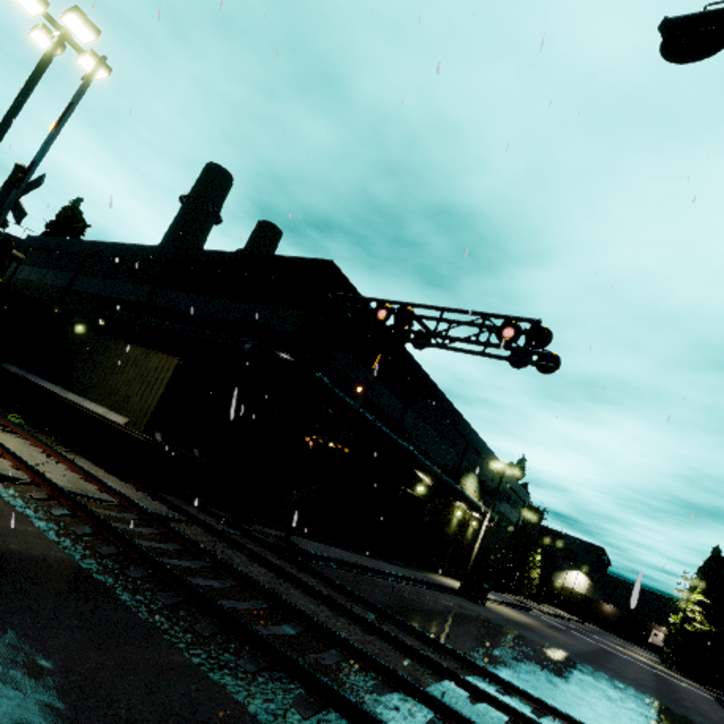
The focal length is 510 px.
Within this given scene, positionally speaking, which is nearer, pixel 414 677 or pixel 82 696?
pixel 82 696

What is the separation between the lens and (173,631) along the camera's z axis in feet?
18.9

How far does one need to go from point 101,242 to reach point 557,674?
32763mm

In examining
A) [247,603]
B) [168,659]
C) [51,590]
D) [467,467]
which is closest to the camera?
[168,659]

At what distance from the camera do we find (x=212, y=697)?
4.81 m

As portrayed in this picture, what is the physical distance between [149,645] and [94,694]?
141cm

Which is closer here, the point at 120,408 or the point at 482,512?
the point at 120,408

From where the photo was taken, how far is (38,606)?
504 centimetres

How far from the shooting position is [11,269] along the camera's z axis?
36.8 m

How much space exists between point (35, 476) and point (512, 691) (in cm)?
1064

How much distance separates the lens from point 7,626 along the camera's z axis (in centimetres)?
437

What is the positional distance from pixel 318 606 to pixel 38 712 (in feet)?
21.6

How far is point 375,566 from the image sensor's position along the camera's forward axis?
2275 cm

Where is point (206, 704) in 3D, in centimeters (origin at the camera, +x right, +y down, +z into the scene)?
(-153, 337, 464)

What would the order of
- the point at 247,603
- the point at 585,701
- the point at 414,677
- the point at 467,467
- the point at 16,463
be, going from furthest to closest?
1. the point at 467,467
2. the point at 585,701
3. the point at 16,463
4. the point at 414,677
5. the point at 247,603

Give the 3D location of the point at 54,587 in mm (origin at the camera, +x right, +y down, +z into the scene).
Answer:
(-3726, 2740, 5690)

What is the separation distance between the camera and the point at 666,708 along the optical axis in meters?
20.6

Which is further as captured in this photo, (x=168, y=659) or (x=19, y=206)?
(x=19, y=206)

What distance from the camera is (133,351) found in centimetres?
1719

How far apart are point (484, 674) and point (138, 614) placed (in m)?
7.91

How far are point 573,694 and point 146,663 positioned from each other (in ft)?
46.0

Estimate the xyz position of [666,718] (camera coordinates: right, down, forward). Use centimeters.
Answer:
(1072, 1269, 1791)

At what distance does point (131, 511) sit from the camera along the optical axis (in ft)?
36.1
